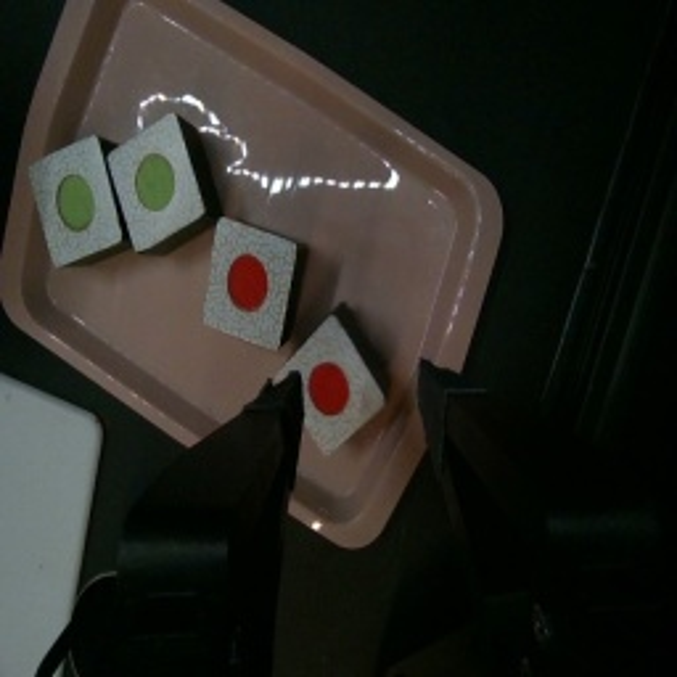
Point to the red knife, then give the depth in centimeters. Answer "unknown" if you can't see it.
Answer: unknown
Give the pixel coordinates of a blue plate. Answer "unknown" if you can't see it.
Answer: unknown
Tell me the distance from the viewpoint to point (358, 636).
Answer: around 21.8 cm
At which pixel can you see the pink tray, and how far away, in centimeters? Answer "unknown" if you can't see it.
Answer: (398, 189), 19.2 cm
